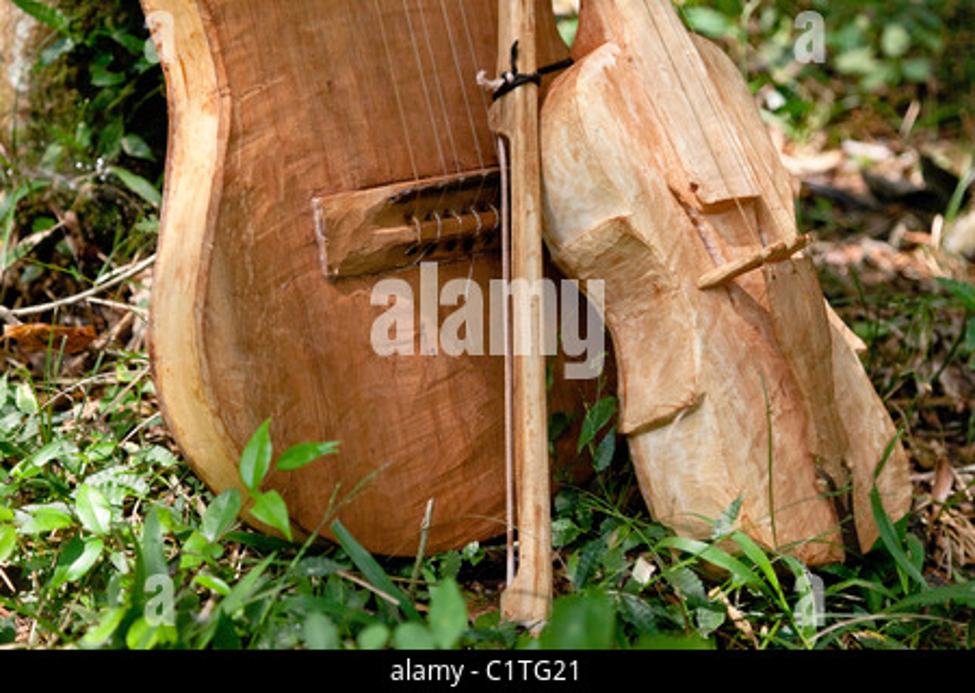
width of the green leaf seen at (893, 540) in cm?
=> 1.0 centimeters
